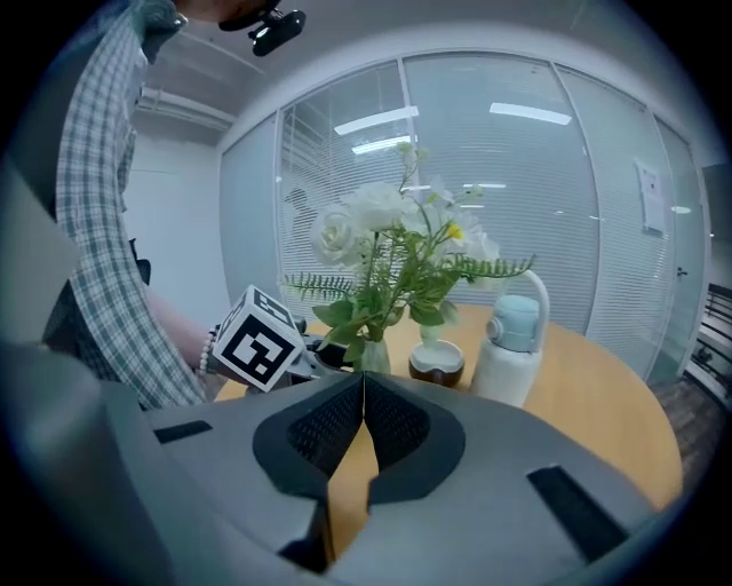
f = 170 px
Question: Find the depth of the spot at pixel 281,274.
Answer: 134.9 centimetres

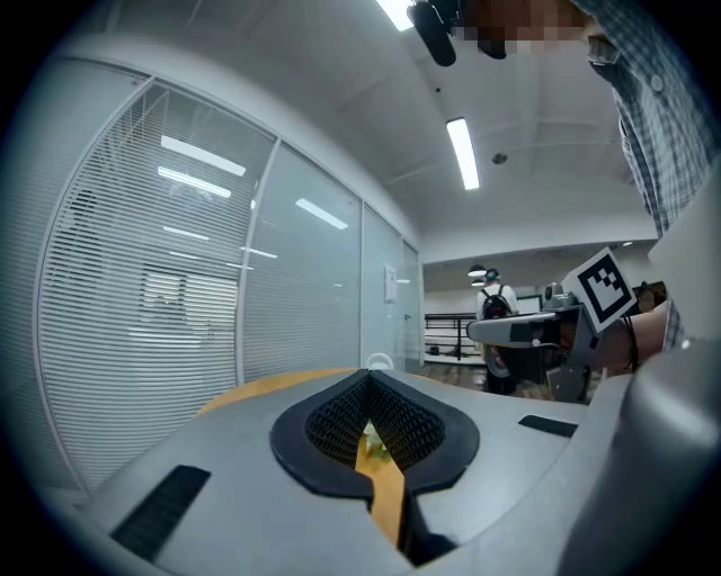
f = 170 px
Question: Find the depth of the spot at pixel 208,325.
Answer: 66.5 centimetres

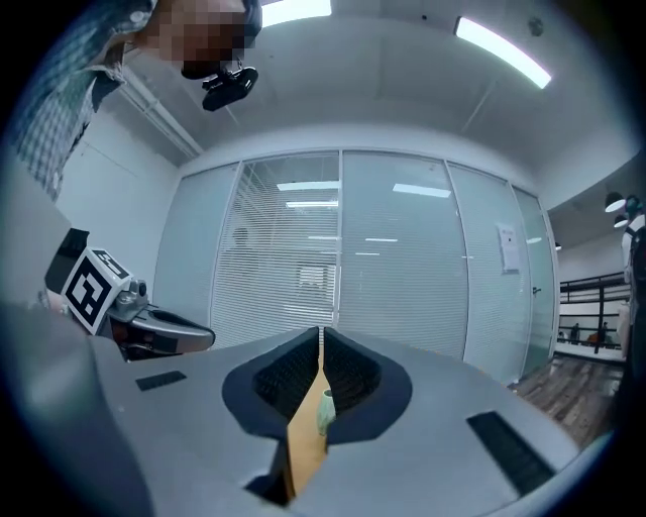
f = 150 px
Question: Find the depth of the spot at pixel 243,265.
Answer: 118.7 centimetres

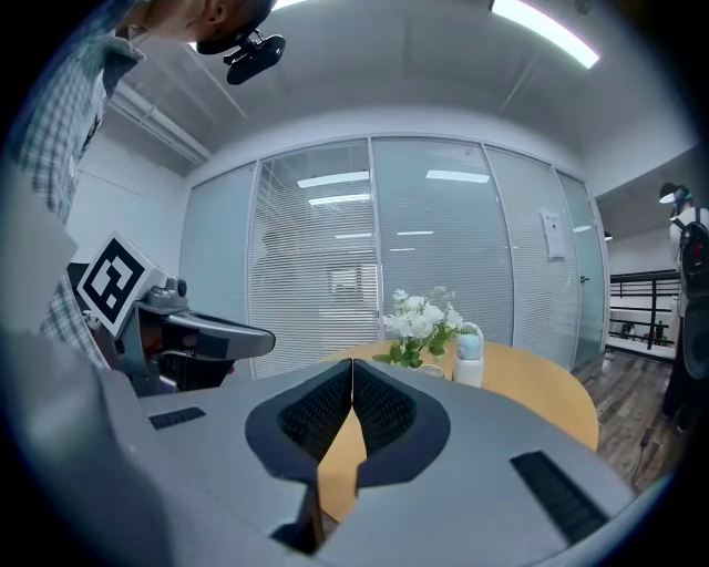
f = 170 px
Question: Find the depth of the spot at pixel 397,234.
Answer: 115.9 centimetres

